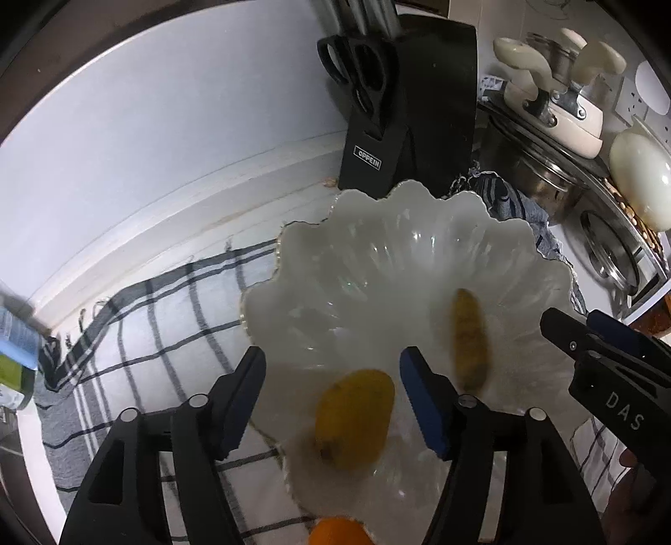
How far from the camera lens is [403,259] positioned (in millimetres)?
229

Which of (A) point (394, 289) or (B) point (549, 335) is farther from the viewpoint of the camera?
(A) point (394, 289)

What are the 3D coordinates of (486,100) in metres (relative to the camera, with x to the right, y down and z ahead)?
(0.222, -0.266, 0.251)

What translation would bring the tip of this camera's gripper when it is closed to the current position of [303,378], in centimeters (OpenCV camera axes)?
(-2.0, 3.1, 4.1)

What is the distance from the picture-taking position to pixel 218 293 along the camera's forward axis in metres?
0.236

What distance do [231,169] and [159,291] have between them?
0.157m

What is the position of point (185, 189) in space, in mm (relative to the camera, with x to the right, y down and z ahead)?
(-166, -108, 244)

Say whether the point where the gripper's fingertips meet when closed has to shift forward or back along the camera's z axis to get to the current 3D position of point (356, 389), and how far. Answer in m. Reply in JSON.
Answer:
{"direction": "forward", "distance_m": 0.022}

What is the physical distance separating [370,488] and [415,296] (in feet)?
0.540

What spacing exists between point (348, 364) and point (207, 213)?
0.229 m

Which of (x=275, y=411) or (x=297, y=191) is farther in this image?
(x=297, y=191)

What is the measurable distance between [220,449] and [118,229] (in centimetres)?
29.2

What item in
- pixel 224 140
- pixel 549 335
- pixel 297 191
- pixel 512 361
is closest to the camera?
pixel 549 335

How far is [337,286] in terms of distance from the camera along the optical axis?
21.4 centimetres

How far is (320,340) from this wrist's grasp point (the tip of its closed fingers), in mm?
67

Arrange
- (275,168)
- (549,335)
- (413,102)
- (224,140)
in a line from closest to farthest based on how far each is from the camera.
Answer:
1. (549,335)
2. (413,102)
3. (224,140)
4. (275,168)

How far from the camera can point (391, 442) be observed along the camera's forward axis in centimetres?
16.1

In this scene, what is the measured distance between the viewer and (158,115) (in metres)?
0.163

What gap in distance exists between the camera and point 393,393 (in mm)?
164

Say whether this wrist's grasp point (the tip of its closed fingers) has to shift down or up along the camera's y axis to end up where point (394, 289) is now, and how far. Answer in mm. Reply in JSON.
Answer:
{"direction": "up", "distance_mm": 30}

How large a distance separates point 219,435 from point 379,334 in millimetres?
166

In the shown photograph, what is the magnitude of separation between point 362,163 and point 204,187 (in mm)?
179

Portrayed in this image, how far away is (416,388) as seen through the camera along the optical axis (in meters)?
0.090

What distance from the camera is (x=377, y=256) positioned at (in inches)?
8.82

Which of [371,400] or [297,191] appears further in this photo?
[297,191]

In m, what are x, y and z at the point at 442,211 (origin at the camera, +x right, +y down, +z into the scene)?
(0.102, -0.069, 0.219)

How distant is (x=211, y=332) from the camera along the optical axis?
0.217 metres
